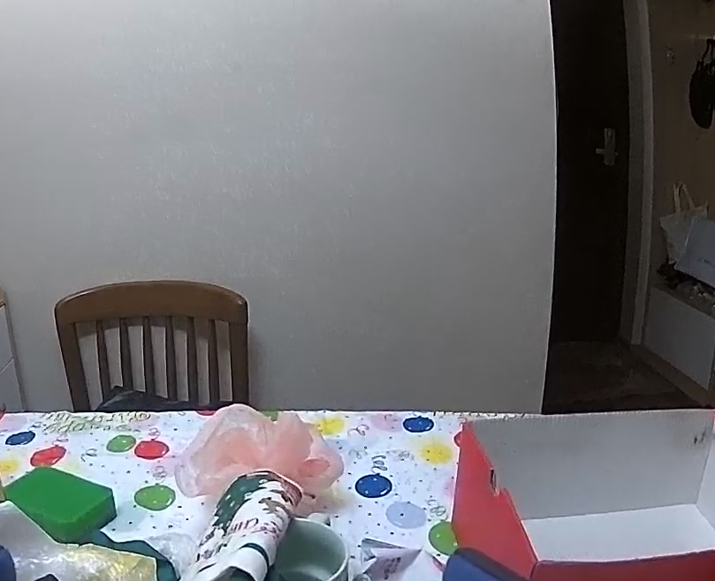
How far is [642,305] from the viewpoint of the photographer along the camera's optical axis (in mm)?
3117

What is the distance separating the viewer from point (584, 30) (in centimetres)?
290.8

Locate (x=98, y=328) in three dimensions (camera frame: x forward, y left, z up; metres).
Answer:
(1.394, 0.578, -0.075)

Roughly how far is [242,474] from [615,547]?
34.8cm

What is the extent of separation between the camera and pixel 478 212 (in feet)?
4.79

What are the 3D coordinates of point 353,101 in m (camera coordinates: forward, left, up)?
(1.372, -0.003, 0.406)

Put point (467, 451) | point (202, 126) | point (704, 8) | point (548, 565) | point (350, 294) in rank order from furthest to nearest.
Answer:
point (704, 8) > point (350, 294) > point (202, 126) > point (467, 451) > point (548, 565)

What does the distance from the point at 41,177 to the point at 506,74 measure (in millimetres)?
1047

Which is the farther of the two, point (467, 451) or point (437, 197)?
point (437, 197)

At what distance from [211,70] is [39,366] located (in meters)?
0.79

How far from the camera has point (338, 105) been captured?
137.0 centimetres

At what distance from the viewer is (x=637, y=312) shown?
10.310ft

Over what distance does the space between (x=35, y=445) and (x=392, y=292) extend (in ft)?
3.01

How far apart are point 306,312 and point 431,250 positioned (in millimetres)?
314

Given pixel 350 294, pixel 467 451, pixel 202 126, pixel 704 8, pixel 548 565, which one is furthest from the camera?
pixel 704 8

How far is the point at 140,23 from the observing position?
1273 millimetres

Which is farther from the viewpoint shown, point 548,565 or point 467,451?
point 467,451

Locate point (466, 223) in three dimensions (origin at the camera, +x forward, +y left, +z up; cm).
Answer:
(146.4, -24.6, 15.3)

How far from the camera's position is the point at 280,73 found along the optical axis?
134.0 cm

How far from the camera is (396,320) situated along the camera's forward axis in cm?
149.7

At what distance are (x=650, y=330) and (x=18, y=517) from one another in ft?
10.38

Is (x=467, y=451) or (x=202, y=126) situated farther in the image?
(x=202, y=126)

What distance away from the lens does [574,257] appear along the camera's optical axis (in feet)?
10.35
